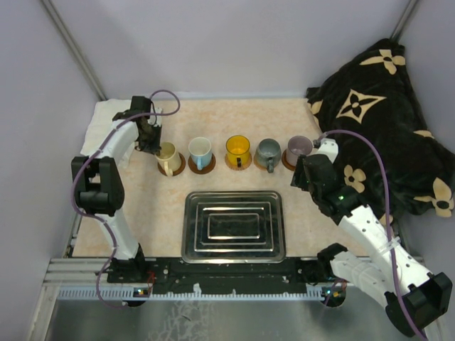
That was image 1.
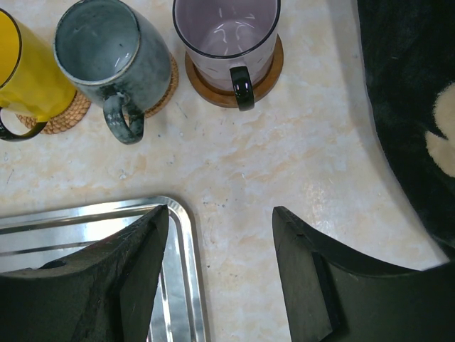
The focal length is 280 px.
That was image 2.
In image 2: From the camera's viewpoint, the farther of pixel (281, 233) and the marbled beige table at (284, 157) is the marbled beige table at (284, 157).
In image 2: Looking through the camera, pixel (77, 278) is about 6cm away.
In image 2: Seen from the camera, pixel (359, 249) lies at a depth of 29cm.
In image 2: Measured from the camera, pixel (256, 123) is 31cm away.
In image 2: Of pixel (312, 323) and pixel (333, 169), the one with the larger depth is pixel (333, 169).
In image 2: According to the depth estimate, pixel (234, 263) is 30cm from the camera.
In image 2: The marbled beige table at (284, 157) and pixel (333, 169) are 5cm apart.
